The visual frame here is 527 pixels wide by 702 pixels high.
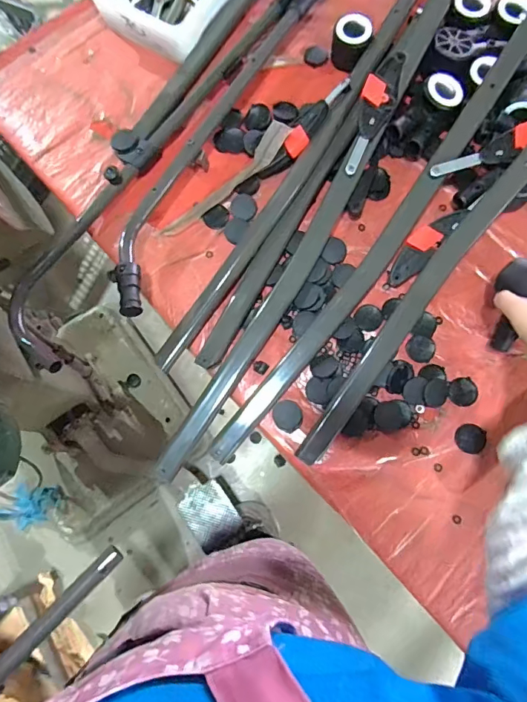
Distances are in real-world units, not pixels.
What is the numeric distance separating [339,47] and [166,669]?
741 mm

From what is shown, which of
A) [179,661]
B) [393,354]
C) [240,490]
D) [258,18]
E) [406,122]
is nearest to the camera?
[179,661]

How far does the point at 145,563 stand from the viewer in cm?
128.5

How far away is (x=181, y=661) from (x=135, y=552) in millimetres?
1180

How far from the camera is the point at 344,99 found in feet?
1.99

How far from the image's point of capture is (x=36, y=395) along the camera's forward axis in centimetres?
91.5

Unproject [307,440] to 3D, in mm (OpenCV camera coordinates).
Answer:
(52, 105, 534)

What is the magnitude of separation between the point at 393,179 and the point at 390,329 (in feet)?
0.74

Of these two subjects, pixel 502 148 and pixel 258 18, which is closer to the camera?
pixel 502 148

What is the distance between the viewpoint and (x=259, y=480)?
133.0 centimetres

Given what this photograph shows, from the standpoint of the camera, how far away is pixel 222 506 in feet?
3.86

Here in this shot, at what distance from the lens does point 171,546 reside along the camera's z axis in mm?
1286

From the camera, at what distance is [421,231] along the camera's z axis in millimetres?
569

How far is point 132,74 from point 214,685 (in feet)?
2.48

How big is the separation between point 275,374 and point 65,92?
530mm

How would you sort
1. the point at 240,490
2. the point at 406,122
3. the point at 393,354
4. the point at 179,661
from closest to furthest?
the point at 179,661 < the point at 393,354 < the point at 406,122 < the point at 240,490

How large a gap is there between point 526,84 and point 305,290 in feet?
1.31

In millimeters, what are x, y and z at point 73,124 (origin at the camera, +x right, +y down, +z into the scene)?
(-279, -332, 665)

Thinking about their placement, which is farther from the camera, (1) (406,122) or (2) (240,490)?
(2) (240,490)

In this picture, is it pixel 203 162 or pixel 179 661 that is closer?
pixel 179 661

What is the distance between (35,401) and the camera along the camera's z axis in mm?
932

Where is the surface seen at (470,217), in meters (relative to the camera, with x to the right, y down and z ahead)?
(0.250, -0.162, 0.548)

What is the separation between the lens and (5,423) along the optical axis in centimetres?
55.0
